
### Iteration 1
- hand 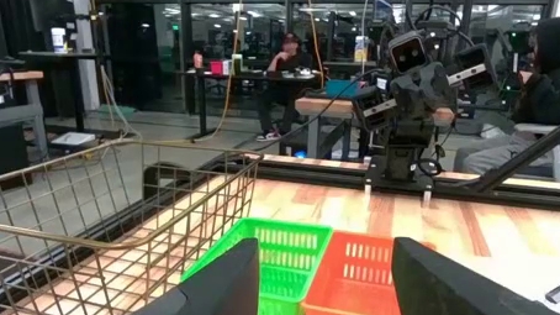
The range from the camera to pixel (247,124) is 5377 millimeters.
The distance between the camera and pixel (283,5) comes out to 5018 millimeters.
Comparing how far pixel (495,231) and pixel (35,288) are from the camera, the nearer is pixel (35,288).

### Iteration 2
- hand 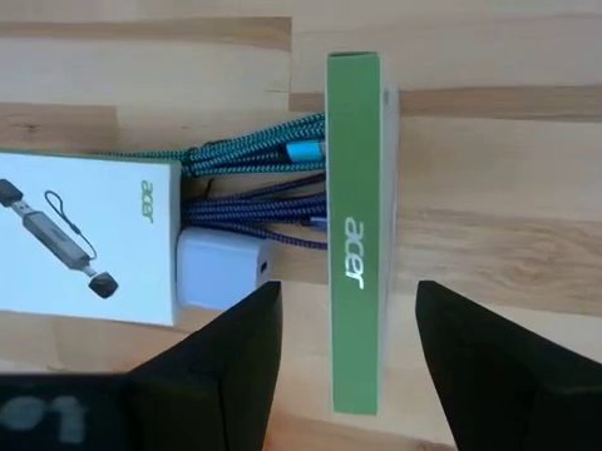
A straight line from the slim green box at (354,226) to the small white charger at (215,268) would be 108 millimeters long.
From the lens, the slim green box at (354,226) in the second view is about 126 millimeters away.

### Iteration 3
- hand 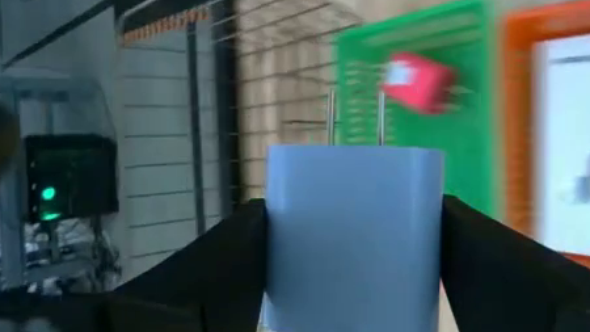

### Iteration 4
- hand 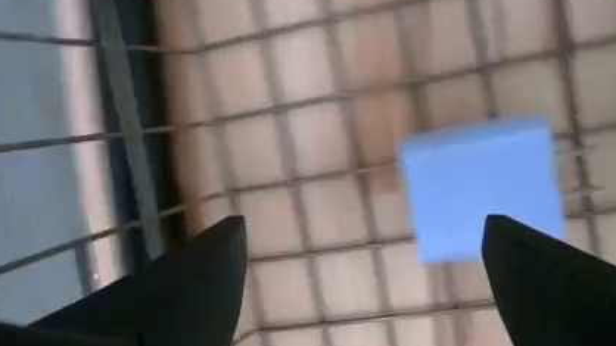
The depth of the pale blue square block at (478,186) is 148 millimeters.
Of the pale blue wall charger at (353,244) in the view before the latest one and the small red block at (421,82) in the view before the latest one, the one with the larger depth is the small red block.
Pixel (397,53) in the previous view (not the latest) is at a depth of 292 millimeters.
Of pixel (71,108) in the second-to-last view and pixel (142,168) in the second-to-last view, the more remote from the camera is pixel (71,108) in the second-to-last view.
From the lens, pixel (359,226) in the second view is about 126 millimeters away.
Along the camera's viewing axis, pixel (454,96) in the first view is 541 millimeters out.
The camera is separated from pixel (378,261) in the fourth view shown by 182 millimeters.
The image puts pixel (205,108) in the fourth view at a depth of 187 millimeters.
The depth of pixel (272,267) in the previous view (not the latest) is 99 millimeters.
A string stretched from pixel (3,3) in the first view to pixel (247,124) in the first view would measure 2794 millimeters.
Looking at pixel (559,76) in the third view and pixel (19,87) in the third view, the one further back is pixel (19,87) in the third view.
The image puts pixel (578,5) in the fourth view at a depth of 154 millimeters.
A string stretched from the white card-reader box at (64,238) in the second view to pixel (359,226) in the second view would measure 157 millimeters.
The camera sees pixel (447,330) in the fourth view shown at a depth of 180 millimeters.
